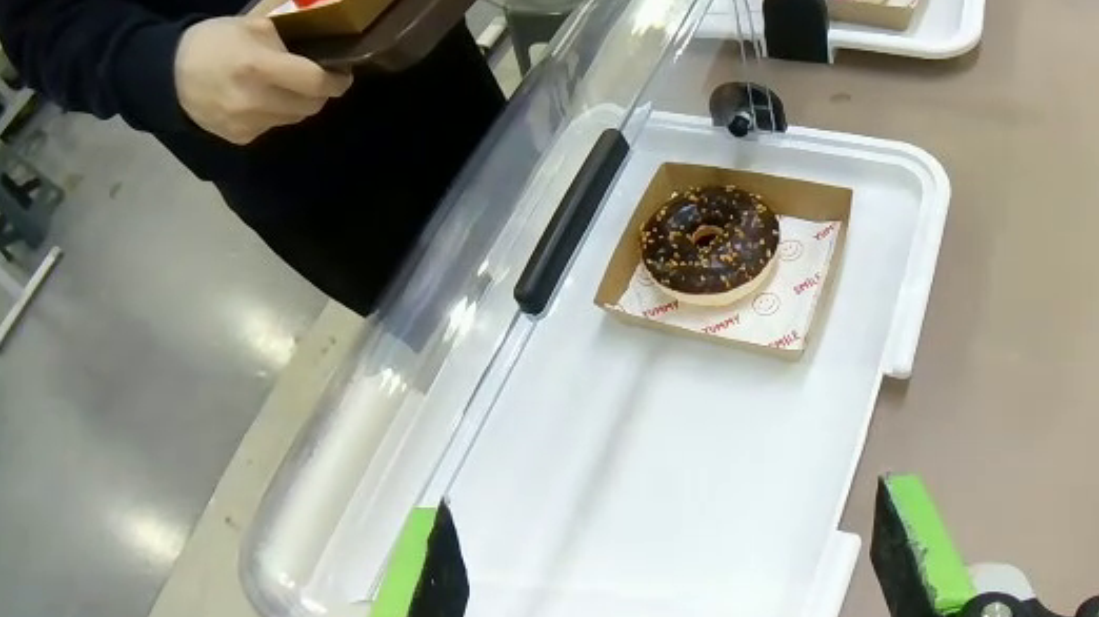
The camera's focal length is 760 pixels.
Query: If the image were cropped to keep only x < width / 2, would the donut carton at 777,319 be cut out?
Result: yes
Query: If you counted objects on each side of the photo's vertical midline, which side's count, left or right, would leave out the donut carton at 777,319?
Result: left
